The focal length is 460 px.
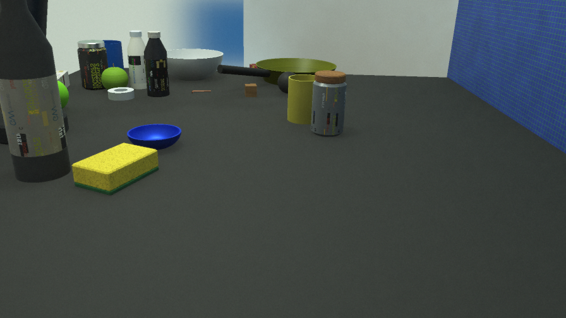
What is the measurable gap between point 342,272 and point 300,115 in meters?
0.523

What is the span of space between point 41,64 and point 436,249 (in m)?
0.561

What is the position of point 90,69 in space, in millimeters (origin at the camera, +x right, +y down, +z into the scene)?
(-490, -227, 1173)

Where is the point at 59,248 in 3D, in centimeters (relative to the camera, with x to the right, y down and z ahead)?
(-24.8, 9.9, 51.2)

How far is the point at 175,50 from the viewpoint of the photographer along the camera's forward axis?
55.41 inches

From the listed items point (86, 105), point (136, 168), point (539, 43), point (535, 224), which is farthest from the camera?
point (86, 105)

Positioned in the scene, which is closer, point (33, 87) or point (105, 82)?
point (33, 87)

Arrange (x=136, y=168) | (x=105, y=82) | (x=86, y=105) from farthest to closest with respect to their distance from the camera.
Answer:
(x=105, y=82), (x=86, y=105), (x=136, y=168)

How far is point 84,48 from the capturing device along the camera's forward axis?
115.6cm

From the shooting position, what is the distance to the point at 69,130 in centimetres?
88.8

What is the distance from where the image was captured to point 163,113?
1012mm

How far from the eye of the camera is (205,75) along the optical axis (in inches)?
51.89

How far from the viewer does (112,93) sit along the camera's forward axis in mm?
1101

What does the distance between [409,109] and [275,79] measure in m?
0.390

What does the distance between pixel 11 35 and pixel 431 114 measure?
836 mm

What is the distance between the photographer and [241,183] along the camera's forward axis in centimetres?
68.3

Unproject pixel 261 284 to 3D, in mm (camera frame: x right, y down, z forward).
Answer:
(-22, 125, 462)

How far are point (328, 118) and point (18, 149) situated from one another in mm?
514

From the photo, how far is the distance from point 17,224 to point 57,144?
0.498 feet

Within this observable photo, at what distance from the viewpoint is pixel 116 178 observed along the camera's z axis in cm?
63.9

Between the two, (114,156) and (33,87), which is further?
(114,156)

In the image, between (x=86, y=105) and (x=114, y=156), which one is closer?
(x=114, y=156)

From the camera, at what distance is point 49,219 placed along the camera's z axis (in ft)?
1.869
